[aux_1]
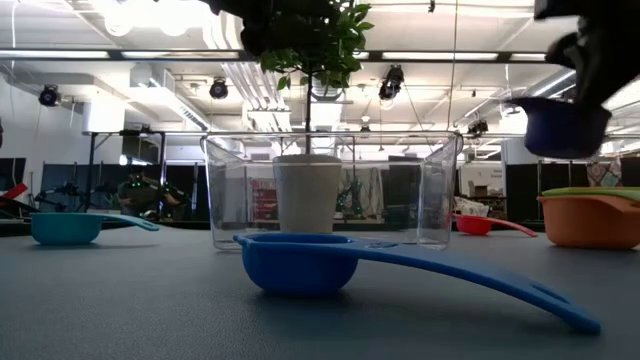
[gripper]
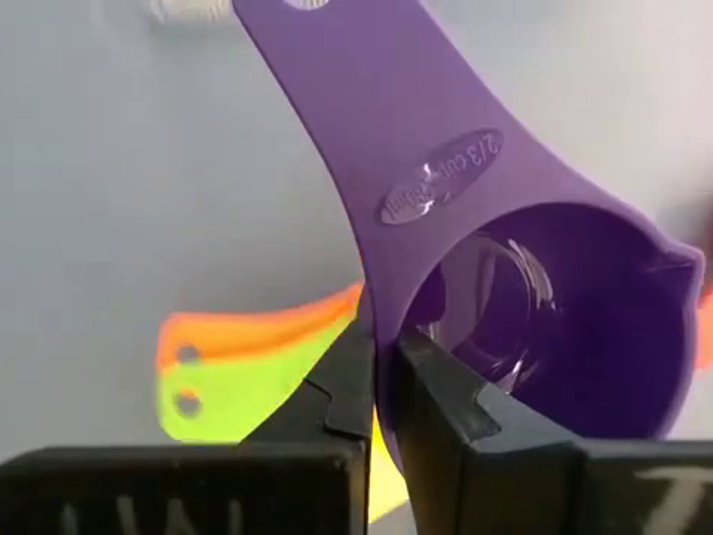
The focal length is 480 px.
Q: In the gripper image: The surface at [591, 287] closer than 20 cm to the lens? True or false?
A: True.
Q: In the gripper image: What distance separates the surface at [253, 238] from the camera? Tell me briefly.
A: Depth: 24.3 cm.
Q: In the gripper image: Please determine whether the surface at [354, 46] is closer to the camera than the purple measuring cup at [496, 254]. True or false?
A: True.
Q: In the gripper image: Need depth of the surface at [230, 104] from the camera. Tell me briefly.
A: I'd estimate 24.3 cm.
